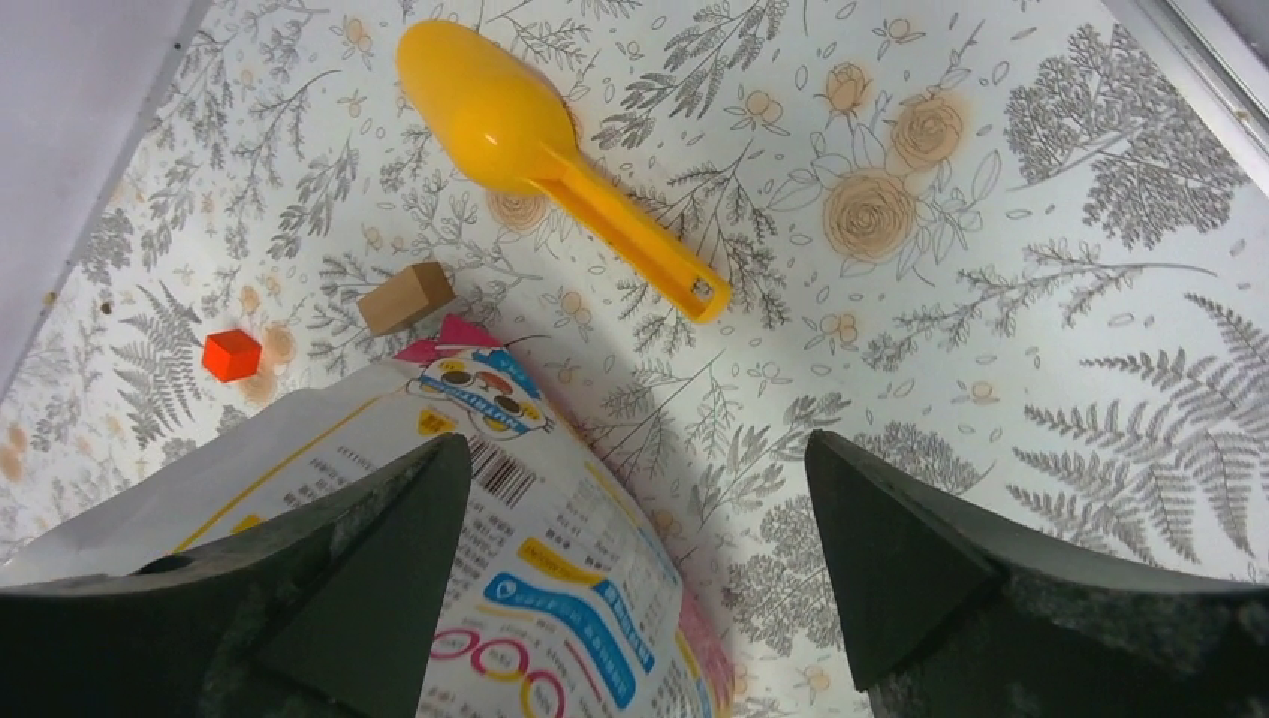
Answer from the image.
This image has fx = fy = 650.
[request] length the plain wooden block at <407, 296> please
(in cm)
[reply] 5.5 cm
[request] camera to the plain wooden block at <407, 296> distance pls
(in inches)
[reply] 14.4 in
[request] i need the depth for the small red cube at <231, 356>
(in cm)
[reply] 43.7 cm
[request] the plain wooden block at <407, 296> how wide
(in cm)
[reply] 2.8 cm
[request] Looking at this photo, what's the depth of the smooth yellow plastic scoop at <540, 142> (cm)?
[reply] 31.2 cm
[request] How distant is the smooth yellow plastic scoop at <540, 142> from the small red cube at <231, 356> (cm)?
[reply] 28.1 cm
